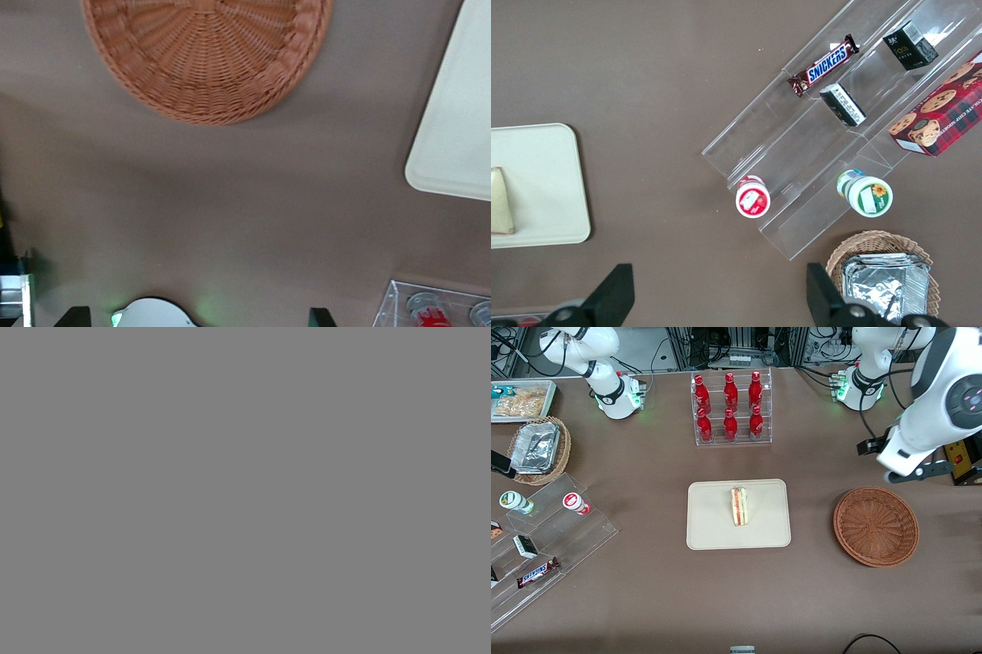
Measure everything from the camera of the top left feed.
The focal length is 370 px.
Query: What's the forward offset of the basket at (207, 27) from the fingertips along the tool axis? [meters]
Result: 0.344 m.
